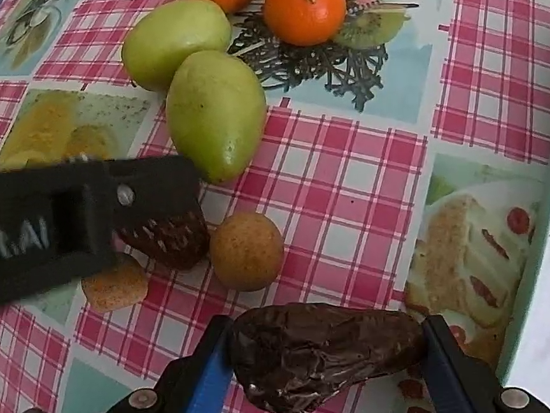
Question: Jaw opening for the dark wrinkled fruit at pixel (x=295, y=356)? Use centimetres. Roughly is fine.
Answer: 3

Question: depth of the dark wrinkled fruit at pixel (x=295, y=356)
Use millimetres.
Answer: 99

